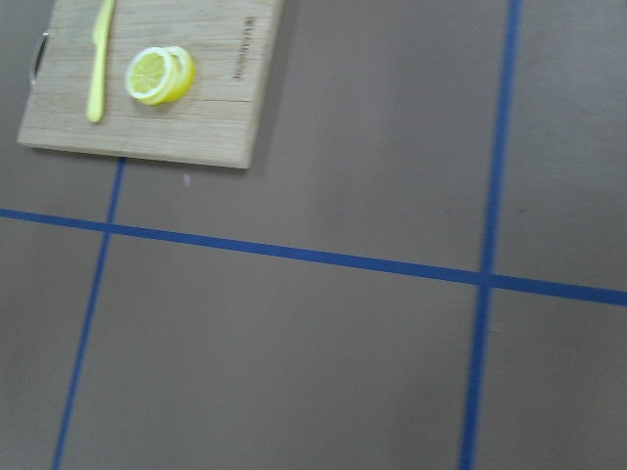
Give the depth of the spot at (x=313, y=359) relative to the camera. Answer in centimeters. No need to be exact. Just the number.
40
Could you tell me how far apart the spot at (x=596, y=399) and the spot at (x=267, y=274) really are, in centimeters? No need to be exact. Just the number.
28
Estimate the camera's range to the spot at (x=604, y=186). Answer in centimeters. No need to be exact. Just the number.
34
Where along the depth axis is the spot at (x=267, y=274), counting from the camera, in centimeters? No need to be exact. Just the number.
43
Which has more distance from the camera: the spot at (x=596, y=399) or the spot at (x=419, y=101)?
spot at (x=419, y=101)
